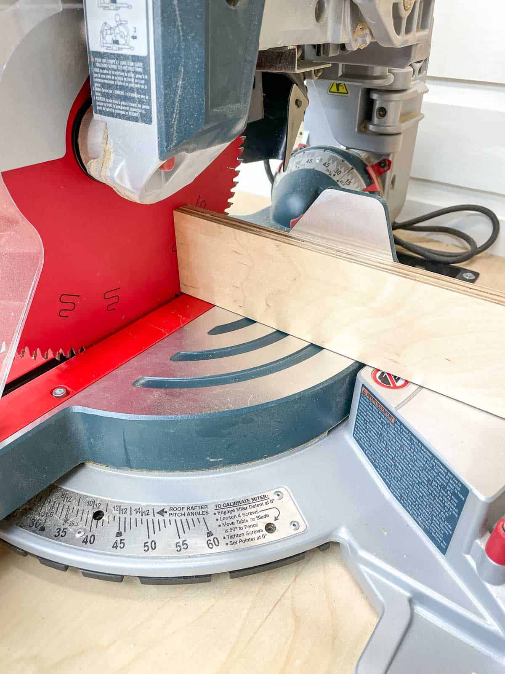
Please tell me the depth of the calibration label at [159, 523] as seen from the camera. [centimetres] Just the number.
39.5
